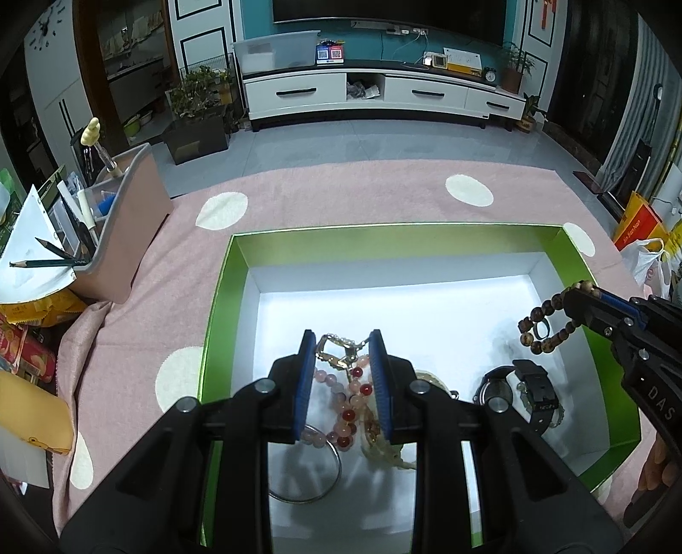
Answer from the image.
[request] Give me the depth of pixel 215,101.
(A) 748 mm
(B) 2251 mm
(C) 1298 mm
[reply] (C) 1298 mm
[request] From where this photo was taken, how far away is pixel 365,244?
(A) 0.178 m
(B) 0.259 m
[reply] (A) 0.178 m
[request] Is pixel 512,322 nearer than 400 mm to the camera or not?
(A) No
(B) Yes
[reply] (B) Yes
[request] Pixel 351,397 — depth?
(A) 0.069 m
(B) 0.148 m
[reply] (B) 0.148 m
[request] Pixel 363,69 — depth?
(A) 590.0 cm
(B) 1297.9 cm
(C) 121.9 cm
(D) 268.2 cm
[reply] (C) 121.9 cm
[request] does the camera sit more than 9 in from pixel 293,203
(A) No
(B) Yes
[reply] (B) Yes
